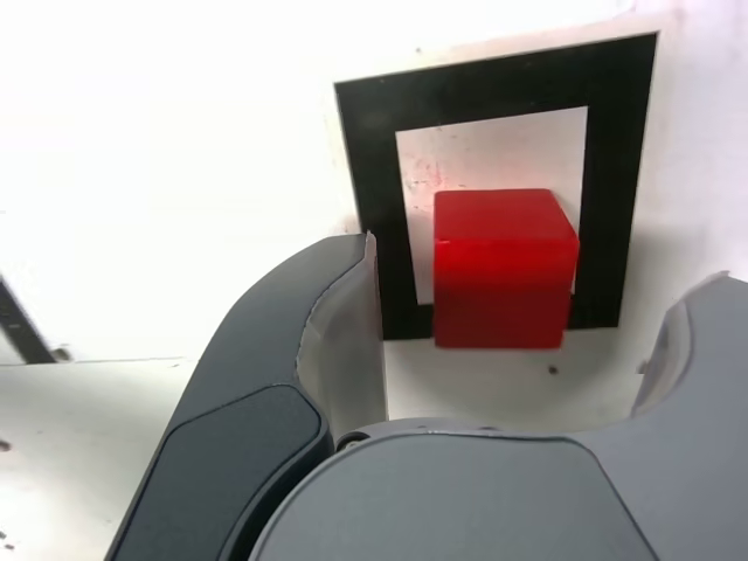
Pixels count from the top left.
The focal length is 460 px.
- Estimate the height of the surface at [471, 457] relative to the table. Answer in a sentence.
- It's 11.9 cm up.
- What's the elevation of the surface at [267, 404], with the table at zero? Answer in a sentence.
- Its height is 10.9 cm.
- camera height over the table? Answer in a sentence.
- The camera is at 15.9 cm.
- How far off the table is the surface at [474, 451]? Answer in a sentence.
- It's 11.8 cm up.
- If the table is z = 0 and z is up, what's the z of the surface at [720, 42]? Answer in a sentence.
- Its height is 0.0 cm.
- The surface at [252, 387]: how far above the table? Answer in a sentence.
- Its height is 10.6 cm.
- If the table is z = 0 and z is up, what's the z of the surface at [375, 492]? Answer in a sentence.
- Its height is 12.4 cm.
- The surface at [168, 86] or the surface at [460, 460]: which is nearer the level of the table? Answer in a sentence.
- It's the surface at [168, 86].
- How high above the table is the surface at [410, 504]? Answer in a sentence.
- It's 12.6 cm up.
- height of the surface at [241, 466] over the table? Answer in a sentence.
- Its height is 12.0 cm.
